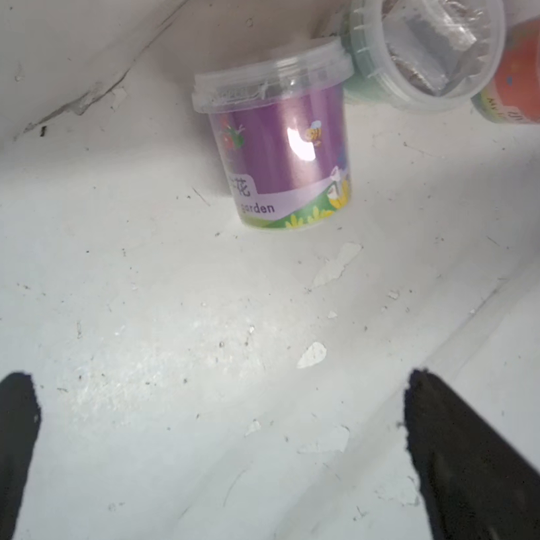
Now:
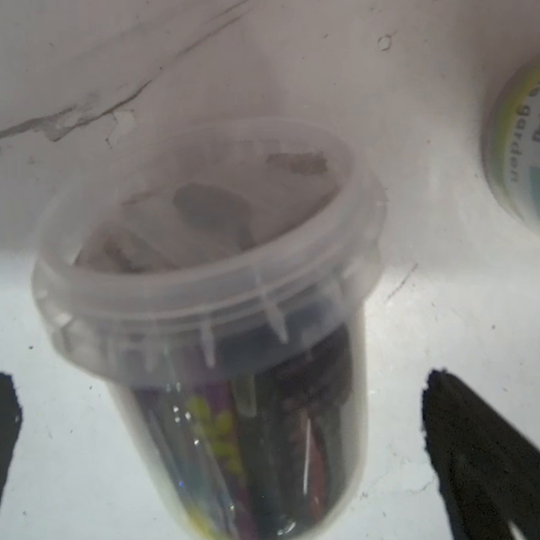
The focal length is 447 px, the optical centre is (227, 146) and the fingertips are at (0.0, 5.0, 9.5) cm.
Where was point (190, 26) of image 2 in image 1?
[145, 33]
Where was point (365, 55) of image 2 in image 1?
[242, 30]
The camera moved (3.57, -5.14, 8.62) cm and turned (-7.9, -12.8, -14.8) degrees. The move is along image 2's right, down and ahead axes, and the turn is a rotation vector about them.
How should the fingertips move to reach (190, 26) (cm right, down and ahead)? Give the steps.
Match in image 1: (145, 33)
Lens distortion: small
Without the rotation = (145, 33) rotated by (7.9, 12.8, 14.8) degrees = (284, -39)
Disparity in x = 284 − 190 = 94 px
Pixels from centre = 284 − 227 = 57 px
Depth = (focal length × move right − pixels from centre × move ahead) ÷ disparity = (447 × 3.57 − 57 × 8.62) ÷ 94 = (1595.79 − 491.34) ÷ 94 = 1104.45 ÷ 94 = 11.7 cm
Right of the camera ≈ -1.0 cm
Down from the camera ≈ -3.0 cm
From the fingertips = (right, down, depth) − fingertips = (-1.0, -3.0, 11.7) − (0.0, 5.0, 9.5) = (-1.0, -8.0, 2.2) cm
If I closed now, would that point be between the fingertips? no
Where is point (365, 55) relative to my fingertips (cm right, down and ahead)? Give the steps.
Match in image 1: (242, 30)
Lens distortion: small, but non-square pixels can throw off triangulation
Depth by eye ≈ 12.2 cm
Right of the camera ≈ 3.8 cm
Down from the camera ≈ -2.3 cm
From the fingertips = (right, down, depth) − fingertips = (3.8, -2.3, 12.2) − (0.0, 5.0, 9.5) = (3.8, -7.3, 2.7) cm
If I closed now, would that point be between the fingertips? no
